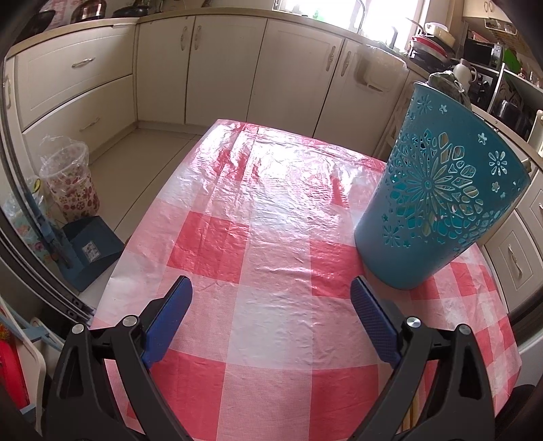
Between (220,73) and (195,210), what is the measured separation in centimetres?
100.8

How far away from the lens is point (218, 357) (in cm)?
10.2

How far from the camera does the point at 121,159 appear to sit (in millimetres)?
858

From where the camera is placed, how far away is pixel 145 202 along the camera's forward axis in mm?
720

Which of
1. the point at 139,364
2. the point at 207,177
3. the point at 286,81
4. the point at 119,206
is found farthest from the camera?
the point at 286,81

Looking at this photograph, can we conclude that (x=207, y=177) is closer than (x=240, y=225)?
No

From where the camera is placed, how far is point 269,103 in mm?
945

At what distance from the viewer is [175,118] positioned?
103.9cm

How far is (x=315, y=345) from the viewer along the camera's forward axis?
0.395 feet

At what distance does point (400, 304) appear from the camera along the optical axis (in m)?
0.154

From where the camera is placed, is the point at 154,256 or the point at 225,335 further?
the point at 154,256

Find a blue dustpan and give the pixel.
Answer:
(88, 251)

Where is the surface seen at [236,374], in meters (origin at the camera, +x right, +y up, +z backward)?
(-0.020, -0.091, -0.097)

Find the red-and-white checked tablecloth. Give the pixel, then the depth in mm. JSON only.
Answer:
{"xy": [264, 210], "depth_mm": 196}

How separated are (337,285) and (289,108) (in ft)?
3.320

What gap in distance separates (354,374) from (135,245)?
18.4 cm

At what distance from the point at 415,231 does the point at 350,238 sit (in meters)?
0.077

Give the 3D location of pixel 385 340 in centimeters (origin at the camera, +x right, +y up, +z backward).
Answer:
(4.8, -4.9, -6.6)

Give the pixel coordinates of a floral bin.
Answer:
(68,182)

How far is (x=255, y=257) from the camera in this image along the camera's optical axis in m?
0.159
